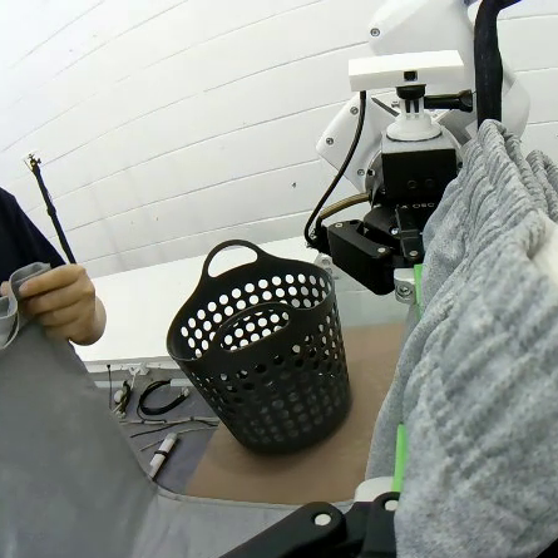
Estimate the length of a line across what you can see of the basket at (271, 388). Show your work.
Real span ≈ 20.4 cm
Edges: (174, 360), (340, 333)
Span in pixels = √((340 − 174)² + (360 − 333)²) = 168 px
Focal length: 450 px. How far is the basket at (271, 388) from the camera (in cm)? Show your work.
Distance = focal length × real span / span in pixels = 450 × 20.4 / 168 = 54.6 cm
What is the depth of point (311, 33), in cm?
146.4
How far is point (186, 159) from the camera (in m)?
1.755
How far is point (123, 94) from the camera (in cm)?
163.5
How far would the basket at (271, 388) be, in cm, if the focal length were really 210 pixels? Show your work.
Distance = focal length × real span / span in pixels = 210 × 20.4 / 168 = 25.5 cm
